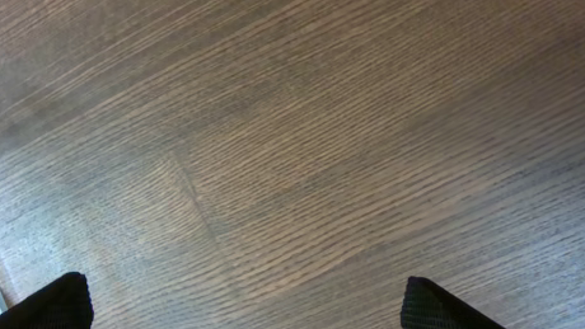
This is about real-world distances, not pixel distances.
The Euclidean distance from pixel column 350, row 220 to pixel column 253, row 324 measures 3 inches.
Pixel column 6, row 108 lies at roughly 9 inches from the camera.
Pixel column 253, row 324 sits 9 inches from the camera.
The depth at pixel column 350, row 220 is 9 inches.
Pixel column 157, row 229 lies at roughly 9 inches from the camera.
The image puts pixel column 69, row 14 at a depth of 9 inches.
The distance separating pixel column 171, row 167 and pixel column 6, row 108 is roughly 4 inches.
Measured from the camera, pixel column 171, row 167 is 9 inches away.
